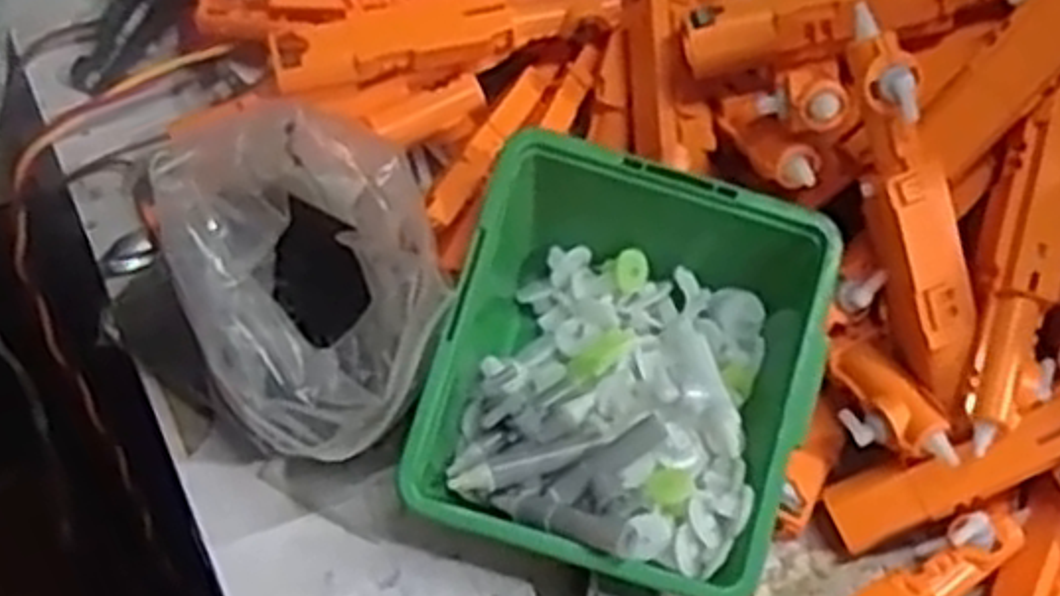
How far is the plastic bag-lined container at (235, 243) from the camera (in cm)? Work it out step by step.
Edges: (234, 110), (367, 451)
Actual size ≈ 11.2 cm
Apparent size = √((367 − 234)² + (451 − 110)²) = 366 px
Focal length ≈ 1270 px
Distance = focal length × actual size ÷ apparent size = 1270 × 11.2 ÷ 366 = 38.9 cm
